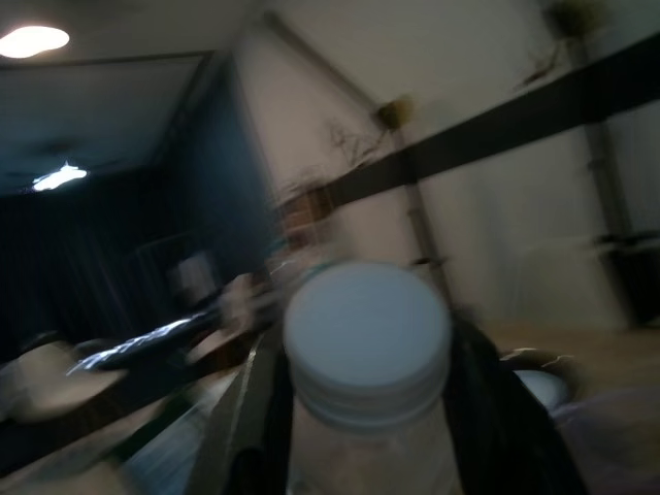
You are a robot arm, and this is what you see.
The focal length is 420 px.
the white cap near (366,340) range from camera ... 8.1 cm
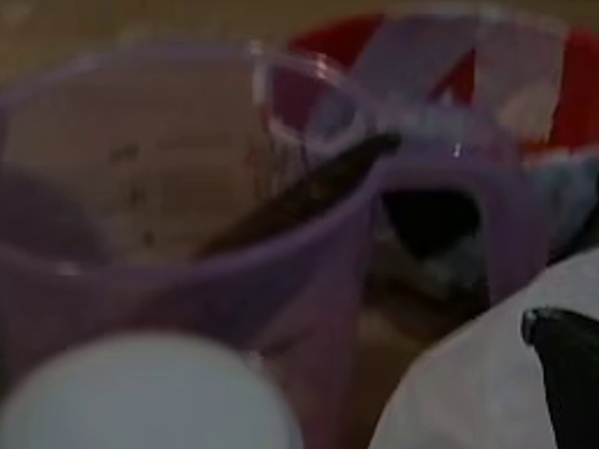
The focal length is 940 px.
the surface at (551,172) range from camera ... 33.7 cm
